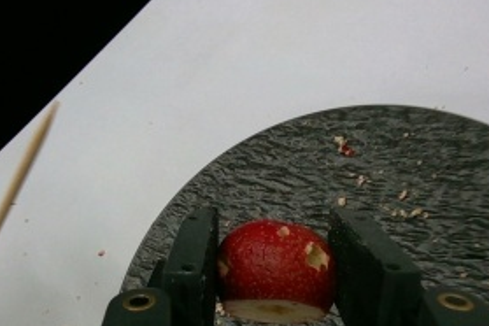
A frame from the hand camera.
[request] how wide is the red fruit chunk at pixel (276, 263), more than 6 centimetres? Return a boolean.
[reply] False
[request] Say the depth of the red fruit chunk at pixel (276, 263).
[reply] 8.5 centimetres
